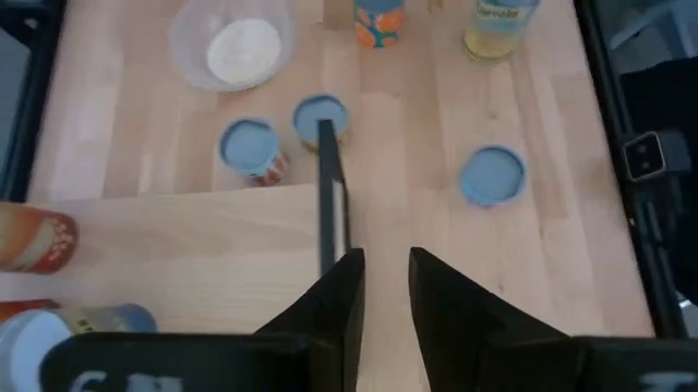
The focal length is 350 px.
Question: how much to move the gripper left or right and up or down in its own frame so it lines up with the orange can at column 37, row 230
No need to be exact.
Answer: Shift 31 centimetres to the left and 8 centimetres down.

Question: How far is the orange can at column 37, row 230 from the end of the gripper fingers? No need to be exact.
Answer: Around 38 centimetres to the orange can at column 37, row 230.

